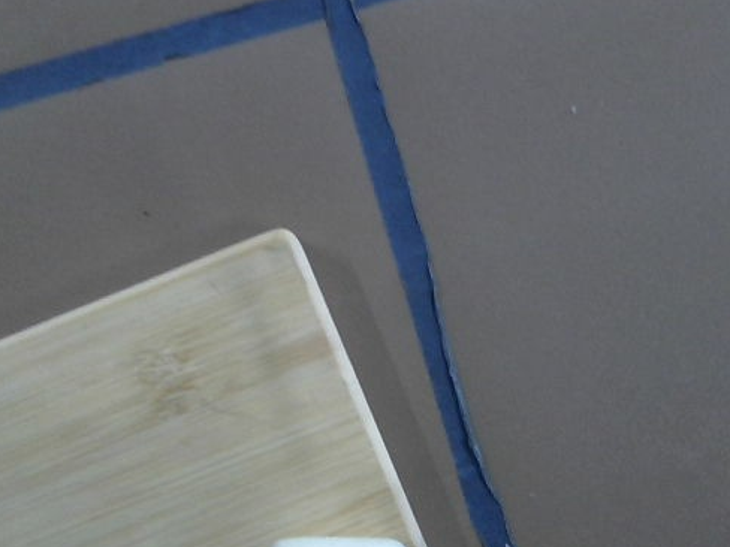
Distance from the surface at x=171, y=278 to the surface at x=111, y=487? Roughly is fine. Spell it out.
six centimetres

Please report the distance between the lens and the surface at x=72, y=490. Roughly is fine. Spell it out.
seventeen centimetres

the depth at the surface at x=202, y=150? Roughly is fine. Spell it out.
nineteen centimetres

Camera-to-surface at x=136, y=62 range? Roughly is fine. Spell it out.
nineteen centimetres

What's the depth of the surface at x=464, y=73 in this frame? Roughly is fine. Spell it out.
twenty centimetres

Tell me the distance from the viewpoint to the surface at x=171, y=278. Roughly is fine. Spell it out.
eighteen centimetres

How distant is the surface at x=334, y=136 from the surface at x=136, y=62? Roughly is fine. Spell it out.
six centimetres

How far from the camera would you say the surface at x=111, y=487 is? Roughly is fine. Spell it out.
seventeen centimetres

